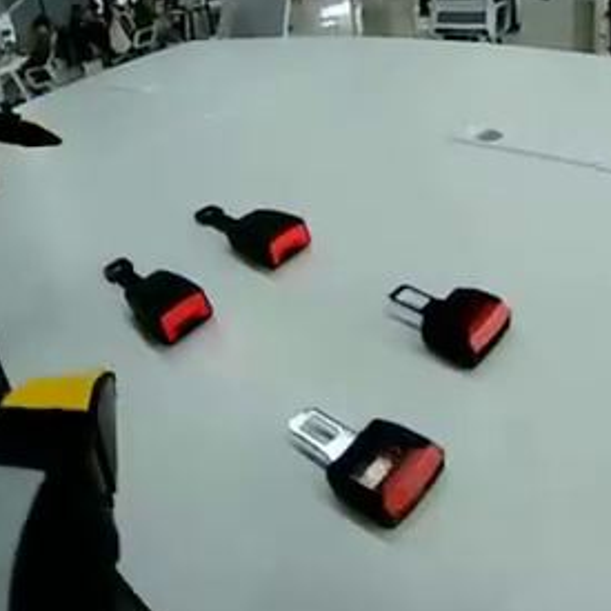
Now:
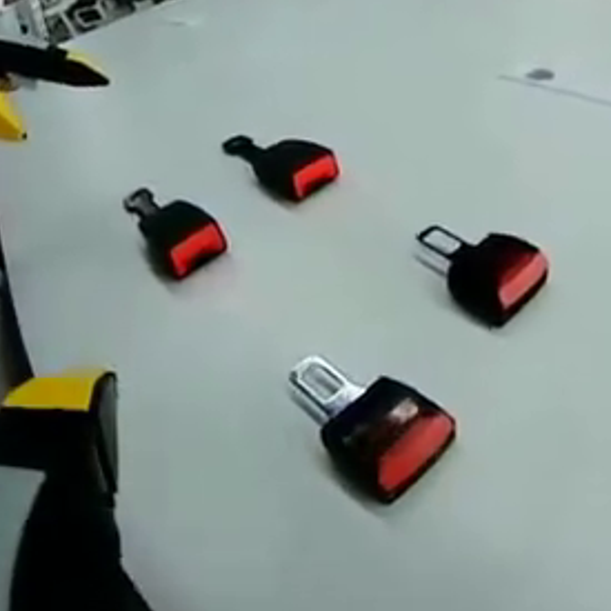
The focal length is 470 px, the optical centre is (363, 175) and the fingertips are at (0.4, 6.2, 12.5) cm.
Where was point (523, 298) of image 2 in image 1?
[490, 343]
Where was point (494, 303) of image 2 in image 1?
[465, 349]
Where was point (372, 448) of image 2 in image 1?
[373, 480]
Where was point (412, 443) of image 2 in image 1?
[408, 473]
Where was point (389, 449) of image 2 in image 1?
[389, 480]
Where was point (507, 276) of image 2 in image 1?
[475, 325]
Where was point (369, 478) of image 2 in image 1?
[373, 507]
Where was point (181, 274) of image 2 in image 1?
[171, 340]
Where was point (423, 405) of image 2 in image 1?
[414, 439]
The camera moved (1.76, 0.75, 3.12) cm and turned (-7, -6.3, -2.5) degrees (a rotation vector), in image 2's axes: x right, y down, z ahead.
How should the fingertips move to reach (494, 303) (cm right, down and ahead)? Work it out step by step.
In image 1: (465, 349)
Lens distortion: significant, but it mostly cancels in the depth
Without the rotation = (465, 349) rotated by (7, 6.3, 2.5) degrees = (509, 296)
Parallax in x = 509 - 494 = 15 px
Pixels from centre = 509 - 363 = 146 px
Depth = (focal length · move right - pixels from centre · move ahead) / parallax = (470 · 1.76 - 146 · 3.12) / 15 = (827.2 - 455.52) / 15 = 371.68 / 15 = 24.8 cm
Right of the camera ≈ 7.2 cm
Down from the camera ≈ 7.1 cm
Offset = (right, down, depth) - fingertips = (7.2, 7.1, 24.8) - (0.4, 6.2, 12.5) = (6.8, 0.9, 12.3) cm
Would closing now pinch that exact spot? no
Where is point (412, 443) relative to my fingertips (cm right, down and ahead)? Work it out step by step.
In image 1: (408, 473)
Lens distortion: too large to triangulate
Estimated depth ≈ 17.9 cm
Right of the camera ≈ 2.1 cm
Down from the camera ≈ 11.6 cm
Offset = (right, down, depth) - fingertips = (2.1, 11.6, 17.9) - (0.4, 6.2, 12.5) = (1.7, 5.4, 5.4) cm
Would closing now pinch that exact spot? no
